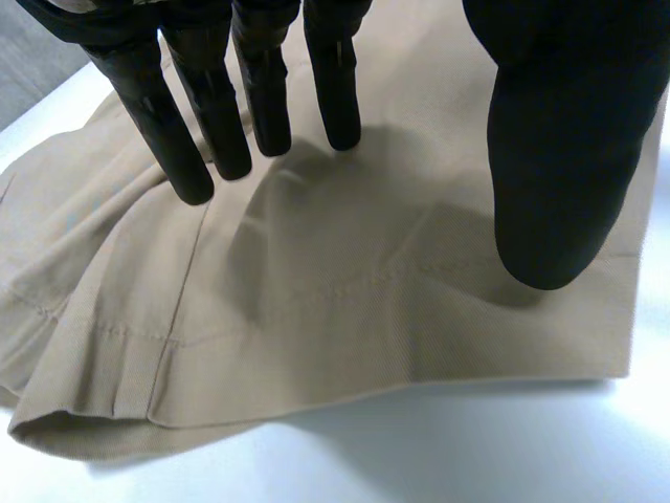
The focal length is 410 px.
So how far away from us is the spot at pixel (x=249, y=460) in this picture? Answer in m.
0.149 m.
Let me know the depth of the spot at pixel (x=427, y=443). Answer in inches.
5.3 in.
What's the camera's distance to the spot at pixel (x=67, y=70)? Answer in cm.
67.7 cm.
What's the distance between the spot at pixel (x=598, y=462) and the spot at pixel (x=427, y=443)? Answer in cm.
4.9 cm.
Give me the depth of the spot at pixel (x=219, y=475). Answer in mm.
150 mm.
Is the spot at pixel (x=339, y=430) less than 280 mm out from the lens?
Yes.
